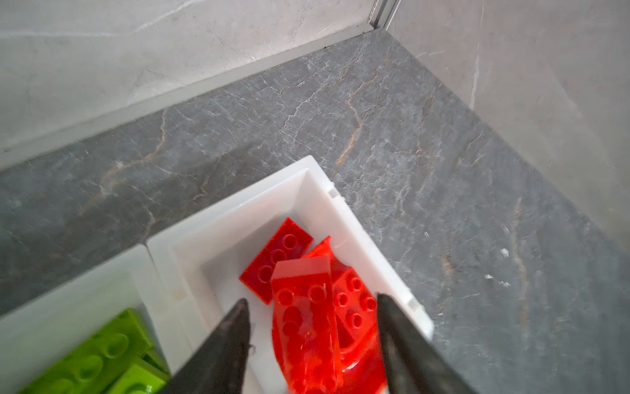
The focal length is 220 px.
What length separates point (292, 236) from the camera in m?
0.196

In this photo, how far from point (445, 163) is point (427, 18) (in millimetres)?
292

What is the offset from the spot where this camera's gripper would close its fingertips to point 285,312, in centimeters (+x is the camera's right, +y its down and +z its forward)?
(-1.8, 2.4, 4.7)

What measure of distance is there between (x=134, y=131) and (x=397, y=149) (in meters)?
0.319

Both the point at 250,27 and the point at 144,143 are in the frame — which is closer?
the point at 144,143

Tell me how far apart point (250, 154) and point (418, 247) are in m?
0.219

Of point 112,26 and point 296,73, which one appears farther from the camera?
point 296,73

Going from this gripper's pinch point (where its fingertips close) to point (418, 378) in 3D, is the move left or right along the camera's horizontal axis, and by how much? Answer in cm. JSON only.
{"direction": "right", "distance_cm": 2.9}

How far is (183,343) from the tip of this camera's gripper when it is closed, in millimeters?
72

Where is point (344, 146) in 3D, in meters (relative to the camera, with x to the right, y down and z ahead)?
(0.038, -0.049, 0.293)

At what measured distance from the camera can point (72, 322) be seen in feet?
0.405

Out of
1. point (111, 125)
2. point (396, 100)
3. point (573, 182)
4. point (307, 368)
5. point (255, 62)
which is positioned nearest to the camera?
point (307, 368)

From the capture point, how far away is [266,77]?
1.025 ft

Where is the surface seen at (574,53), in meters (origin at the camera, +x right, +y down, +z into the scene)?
(0.381, -0.182, 0.322)

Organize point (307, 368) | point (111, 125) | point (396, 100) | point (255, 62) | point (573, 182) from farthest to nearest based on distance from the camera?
point (573, 182)
point (396, 100)
point (255, 62)
point (111, 125)
point (307, 368)

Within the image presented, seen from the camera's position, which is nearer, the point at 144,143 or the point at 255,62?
the point at 144,143

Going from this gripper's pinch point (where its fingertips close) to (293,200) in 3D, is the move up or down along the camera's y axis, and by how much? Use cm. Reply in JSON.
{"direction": "up", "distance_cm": 3.9}

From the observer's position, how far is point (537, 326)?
25.1 cm

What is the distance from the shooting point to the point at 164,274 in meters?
0.121

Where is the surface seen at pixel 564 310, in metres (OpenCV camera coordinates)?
(0.302, 0.141, 0.268)

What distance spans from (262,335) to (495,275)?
0.274 m

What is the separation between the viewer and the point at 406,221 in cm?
26.8

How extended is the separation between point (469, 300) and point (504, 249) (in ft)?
0.310

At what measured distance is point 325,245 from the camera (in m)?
0.185

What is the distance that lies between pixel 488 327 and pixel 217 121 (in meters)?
0.371

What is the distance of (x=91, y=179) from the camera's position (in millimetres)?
204

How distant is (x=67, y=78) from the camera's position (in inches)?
8.14
